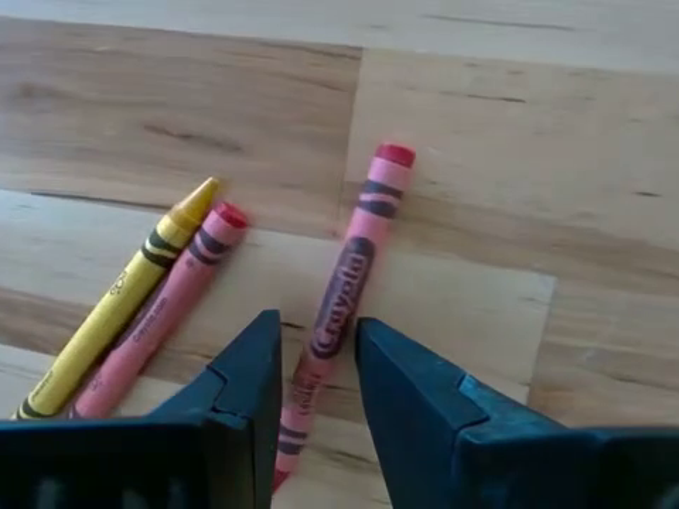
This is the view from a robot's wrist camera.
Input: What is the up/down distance the TCP must travel in the tool frame to align with the pink crayon at x=340, y=299? Roughly is fine.
Output: 8 mm up.
Input: i need the depth for the pink crayon at x=340, y=299
1: 108 mm
2: 199 mm
Output: 1
